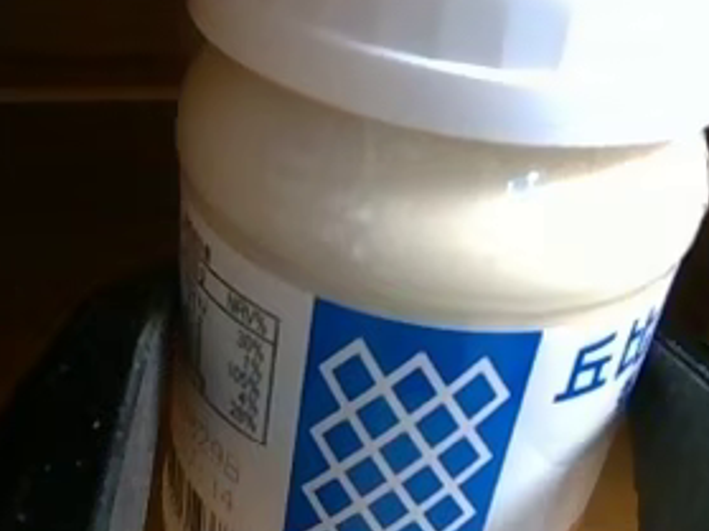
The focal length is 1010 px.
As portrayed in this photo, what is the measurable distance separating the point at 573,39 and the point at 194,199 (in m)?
0.037

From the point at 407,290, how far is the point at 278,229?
1.2 centimetres

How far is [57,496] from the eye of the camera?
7.2 centimetres

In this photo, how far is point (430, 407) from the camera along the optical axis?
87mm

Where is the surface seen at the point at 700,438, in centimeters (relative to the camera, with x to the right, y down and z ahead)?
(3.2, 1.6, 9.2)

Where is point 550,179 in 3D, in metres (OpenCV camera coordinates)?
(0.015, -0.007, 0.077)

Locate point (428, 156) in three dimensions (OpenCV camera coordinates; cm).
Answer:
(0.6, -0.8, 7.6)

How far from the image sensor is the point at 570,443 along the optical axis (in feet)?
0.308

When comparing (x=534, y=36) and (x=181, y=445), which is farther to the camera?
(x=181, y=445)

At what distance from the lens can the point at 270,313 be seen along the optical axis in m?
0.085

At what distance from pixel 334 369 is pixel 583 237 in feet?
0.077

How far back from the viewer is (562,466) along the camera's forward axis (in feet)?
0.314

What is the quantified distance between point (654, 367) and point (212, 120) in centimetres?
5.1

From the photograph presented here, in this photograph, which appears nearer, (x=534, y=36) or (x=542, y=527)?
(x=534, y=36)

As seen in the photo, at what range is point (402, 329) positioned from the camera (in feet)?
0.267

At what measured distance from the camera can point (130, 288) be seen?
0.325 feet

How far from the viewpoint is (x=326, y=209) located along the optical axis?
0.258ft

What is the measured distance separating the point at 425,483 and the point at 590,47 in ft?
0.142

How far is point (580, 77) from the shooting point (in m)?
0.070

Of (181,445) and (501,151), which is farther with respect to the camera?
(181,445)
